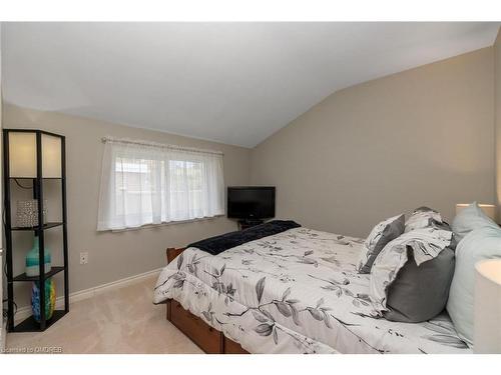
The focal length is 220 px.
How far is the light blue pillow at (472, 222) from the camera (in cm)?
135.4
